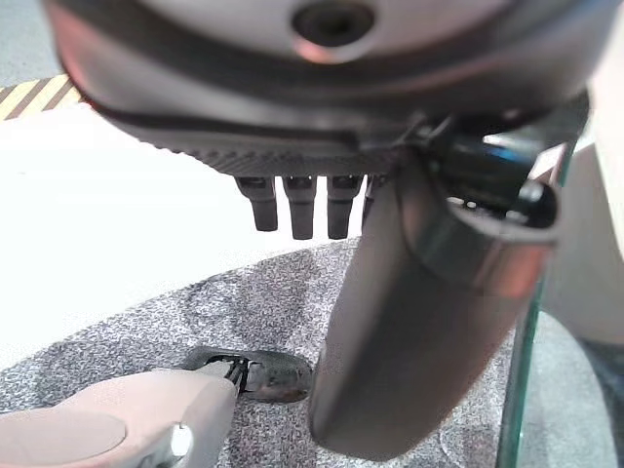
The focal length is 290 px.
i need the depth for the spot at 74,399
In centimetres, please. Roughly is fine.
18 cm.
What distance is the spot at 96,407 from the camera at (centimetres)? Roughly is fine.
17 cm.
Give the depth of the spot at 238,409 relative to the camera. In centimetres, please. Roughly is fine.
42 cm.
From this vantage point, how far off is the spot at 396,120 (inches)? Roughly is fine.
2 in.
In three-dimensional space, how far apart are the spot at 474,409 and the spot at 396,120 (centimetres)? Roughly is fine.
57 cm.
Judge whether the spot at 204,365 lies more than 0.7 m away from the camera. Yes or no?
No.
